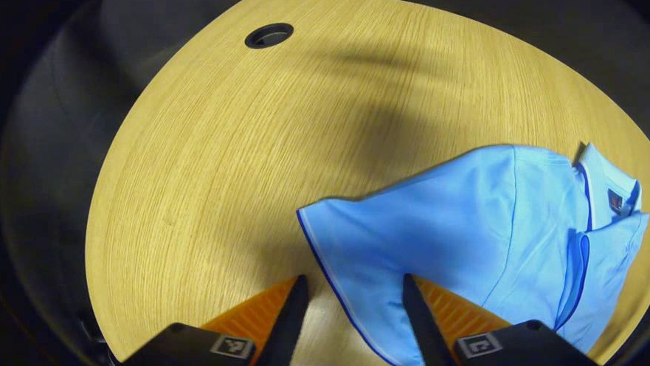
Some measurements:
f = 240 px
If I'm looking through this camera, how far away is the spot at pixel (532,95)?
15.8 centimeters

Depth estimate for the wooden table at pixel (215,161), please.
18.1 centimeters

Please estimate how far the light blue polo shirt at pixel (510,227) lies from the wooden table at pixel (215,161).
23.6 centimeters

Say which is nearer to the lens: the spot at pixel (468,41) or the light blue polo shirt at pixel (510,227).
The light blue polo shirt at pixel (510,227)

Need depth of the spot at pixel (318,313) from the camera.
14.0 centimeters

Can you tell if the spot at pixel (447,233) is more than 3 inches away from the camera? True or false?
True

